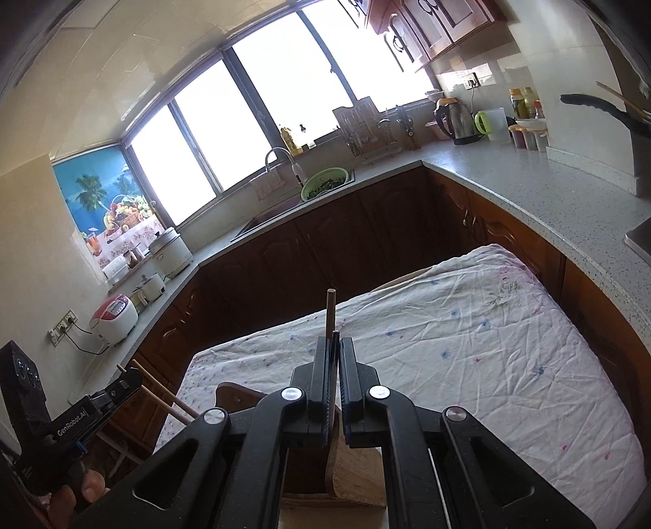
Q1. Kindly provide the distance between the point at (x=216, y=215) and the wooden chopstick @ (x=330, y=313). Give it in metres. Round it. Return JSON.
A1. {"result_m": 2.1}

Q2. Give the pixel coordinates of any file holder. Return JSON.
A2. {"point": null}

